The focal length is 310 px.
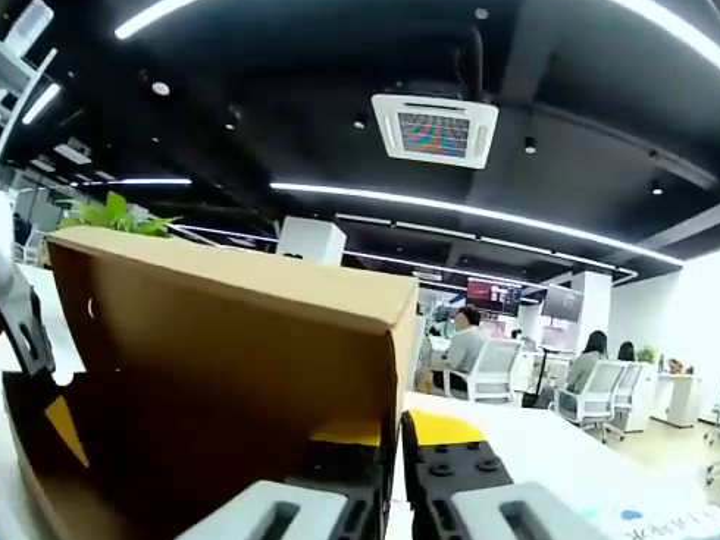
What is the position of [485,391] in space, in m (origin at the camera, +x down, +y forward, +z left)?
(0.993, 2.235, -1.008)

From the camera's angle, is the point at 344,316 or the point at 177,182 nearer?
the point at 344,316

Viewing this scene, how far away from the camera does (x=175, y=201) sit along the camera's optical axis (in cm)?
498.1

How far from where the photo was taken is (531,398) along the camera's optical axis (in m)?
2.856

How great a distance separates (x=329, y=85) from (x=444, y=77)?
0.958 metres

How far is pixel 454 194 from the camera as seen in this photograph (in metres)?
3.677

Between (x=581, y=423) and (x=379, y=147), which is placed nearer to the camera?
(x=581, y=423)

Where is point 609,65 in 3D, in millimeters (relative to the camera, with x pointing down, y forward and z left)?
(-1494, 1282, -1734)

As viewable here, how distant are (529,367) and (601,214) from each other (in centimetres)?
223.1

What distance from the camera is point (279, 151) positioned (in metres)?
3.478

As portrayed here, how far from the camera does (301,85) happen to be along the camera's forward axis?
7.623 ft

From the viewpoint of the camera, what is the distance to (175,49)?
1824 millimetres

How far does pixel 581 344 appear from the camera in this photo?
4452mm

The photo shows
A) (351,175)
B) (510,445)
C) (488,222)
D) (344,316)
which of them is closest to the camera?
(344,316)

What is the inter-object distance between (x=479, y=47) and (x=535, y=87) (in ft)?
1.882

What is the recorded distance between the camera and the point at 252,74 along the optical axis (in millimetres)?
2201

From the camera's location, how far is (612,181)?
96.38 inches

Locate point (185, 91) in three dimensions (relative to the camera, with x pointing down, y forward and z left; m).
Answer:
(-1.817, 2.419, 1.831)

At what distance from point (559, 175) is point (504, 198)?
33.97 inches

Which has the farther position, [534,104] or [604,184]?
[604,184]

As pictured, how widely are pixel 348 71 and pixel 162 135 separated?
2785 mm

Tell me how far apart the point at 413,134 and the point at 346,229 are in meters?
3.243

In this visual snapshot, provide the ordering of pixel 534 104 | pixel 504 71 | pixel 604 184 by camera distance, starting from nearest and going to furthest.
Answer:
pixel 504 71 → pixel 534 104 → pixel 604 184
